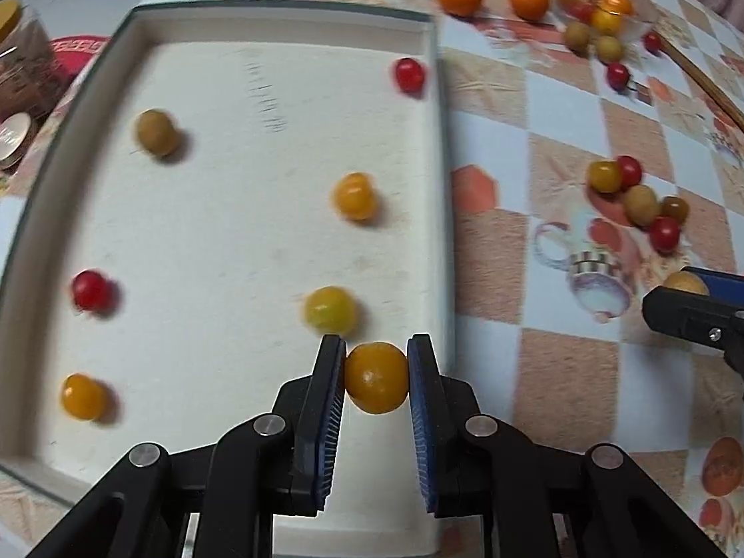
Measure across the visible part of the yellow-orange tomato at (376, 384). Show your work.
Physical size: about 2.2 cm
Endpoints: (376, 341), (376, 415)
Apparent size = 415 - 341 = 74 px
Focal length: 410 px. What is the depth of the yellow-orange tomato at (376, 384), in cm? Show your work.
Distance from the camera = focal length * physical size / apparent size = 410 * 2.2 / 74 = 12.2 cm
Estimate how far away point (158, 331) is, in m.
0.17
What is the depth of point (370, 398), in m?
0.11
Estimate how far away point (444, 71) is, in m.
0.26
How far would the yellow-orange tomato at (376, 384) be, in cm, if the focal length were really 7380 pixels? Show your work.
Distance from the camera = focal length * physical size / apparent size = 7380 * 2.2 / 74 = 219.4 cm
